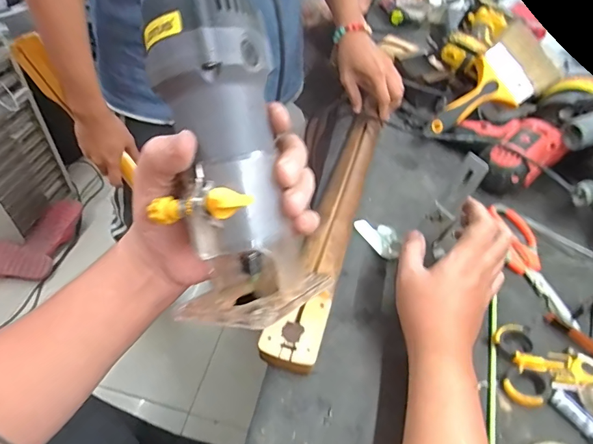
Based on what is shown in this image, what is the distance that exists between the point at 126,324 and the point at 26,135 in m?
1.166

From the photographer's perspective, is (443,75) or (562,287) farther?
(443,75)

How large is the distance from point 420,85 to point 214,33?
0.541 metres

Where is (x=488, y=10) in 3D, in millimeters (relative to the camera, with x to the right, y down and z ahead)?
(361, -399, 772)

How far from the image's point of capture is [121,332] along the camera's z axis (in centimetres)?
33.1

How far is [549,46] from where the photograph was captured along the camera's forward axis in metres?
0.778

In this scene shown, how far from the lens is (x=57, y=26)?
59.0 centimetres

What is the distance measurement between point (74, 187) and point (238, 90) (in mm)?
1529

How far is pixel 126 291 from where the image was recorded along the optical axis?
12.78 inches

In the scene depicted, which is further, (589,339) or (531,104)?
(531,104)

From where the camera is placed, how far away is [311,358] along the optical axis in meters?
0.386

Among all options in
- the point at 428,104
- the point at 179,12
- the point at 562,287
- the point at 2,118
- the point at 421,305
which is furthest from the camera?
the point at 2,118

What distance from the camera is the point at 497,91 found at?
2.109 ft

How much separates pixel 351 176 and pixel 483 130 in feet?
0.749

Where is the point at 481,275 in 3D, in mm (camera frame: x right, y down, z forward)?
(180, 52, 400)

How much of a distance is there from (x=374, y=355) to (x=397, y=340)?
33 millimetres

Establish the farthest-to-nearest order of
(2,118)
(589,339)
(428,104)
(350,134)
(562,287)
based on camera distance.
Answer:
(2,118) > (428,104) > (350,134) > (562,287) > (589,339)

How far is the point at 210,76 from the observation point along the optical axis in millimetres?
246

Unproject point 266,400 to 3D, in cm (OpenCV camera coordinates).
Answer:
(-2.8, 16.6, 38.2)

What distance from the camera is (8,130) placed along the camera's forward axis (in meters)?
1.167

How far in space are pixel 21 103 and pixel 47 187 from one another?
1.018 feet

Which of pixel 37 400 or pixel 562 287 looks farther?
pixel 562 287

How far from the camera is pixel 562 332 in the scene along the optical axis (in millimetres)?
455
